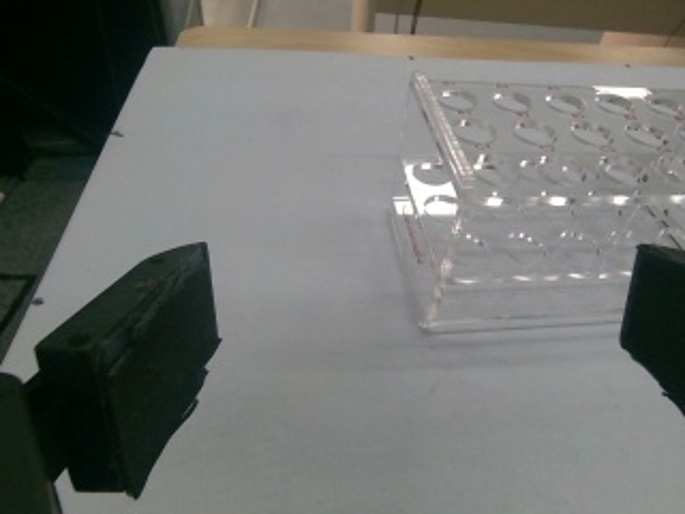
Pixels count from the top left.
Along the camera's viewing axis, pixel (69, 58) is 1.180 meters out.
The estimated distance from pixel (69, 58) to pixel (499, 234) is 1.326 meters.
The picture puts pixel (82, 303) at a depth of 0.193 meters.
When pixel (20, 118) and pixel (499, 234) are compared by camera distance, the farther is pixel (20, 118).
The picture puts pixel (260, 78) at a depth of 0.336 meters.
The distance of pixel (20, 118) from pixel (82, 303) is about 1.373 meters.
